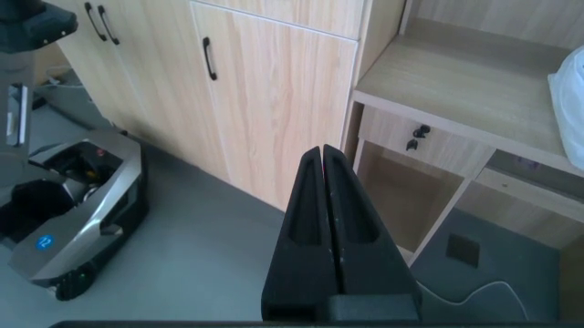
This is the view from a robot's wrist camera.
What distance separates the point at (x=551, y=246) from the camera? 0.990 metres
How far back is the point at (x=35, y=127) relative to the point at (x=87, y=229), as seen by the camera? 0.428 metres
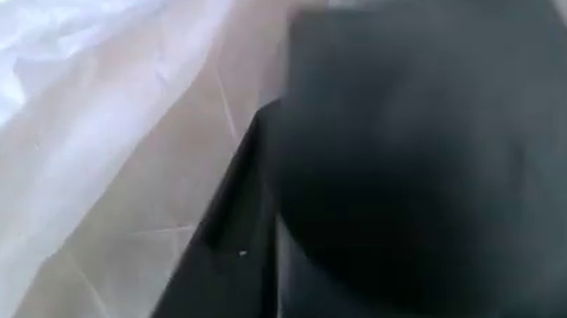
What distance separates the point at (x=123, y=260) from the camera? 0.161 metres
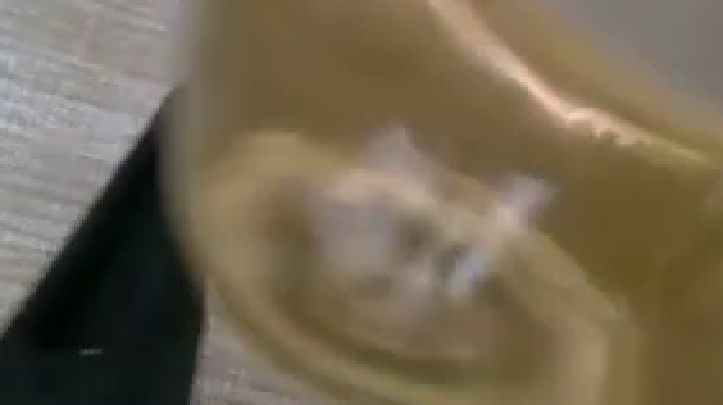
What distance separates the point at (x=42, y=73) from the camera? 0.191 metres
